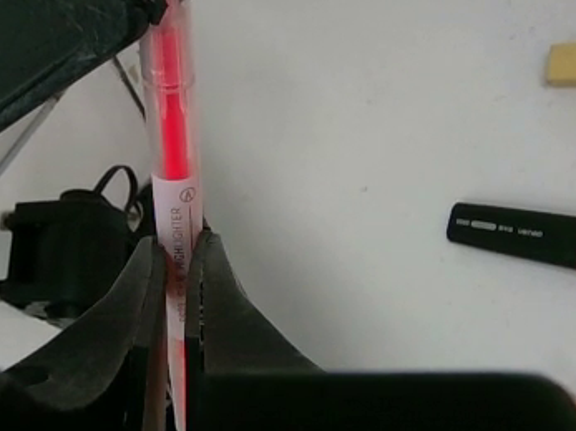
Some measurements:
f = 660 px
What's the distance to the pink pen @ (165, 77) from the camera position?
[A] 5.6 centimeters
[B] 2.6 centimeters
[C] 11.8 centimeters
[C] 11.8 centimeters

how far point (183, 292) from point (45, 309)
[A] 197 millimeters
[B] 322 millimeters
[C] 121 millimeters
[B] 322 millimeters

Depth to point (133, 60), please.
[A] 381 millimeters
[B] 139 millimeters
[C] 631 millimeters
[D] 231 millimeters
[C] 631 millimeters

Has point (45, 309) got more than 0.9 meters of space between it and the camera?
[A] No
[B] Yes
[A] No

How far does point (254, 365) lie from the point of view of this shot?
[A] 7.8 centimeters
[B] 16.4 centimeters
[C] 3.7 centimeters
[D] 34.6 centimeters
[A] 7.8 centimeters

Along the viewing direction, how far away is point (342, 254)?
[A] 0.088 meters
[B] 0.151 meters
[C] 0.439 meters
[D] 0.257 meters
[C] 0.439 meters

